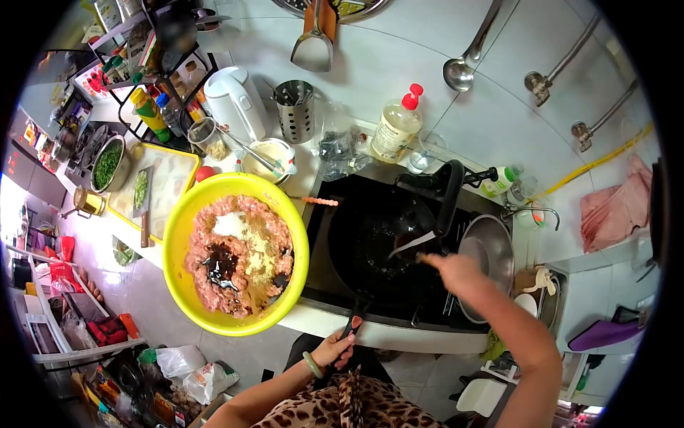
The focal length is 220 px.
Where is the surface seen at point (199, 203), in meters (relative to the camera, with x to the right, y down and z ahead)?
(-0.325, -0.023, 0.462)

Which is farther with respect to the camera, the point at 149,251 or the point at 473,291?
the point at 149,251

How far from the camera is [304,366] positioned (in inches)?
15.00

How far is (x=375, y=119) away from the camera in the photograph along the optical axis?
597 millimetres

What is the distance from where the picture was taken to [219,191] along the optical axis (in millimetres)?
479

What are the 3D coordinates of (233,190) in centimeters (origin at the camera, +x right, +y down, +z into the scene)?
(-24.2, -5.5, 49.2)

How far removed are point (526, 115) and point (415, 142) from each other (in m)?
0.384

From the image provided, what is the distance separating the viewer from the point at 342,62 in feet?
1.398

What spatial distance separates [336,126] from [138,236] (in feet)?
2.305

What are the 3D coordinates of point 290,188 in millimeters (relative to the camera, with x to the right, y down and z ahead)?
(-125, -70, 632)

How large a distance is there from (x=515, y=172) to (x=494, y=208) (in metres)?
0.185

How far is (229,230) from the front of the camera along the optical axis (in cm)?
46.8

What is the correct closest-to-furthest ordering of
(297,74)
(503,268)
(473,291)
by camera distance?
(473,291) → (297,74) → (503,268)

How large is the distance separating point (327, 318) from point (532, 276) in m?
0.691

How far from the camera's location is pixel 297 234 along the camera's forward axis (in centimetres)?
43.0

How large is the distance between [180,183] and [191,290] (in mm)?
333

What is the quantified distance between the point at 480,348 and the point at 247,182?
0.831 metres

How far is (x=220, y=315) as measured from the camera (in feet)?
1.298

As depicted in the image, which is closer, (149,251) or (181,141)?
(149,251)

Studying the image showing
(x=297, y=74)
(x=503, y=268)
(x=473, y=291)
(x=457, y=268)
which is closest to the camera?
(x=473, y=291)

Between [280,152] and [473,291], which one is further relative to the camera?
[280,152]

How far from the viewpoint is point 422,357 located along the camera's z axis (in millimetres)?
1112

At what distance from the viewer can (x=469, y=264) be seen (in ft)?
1.148
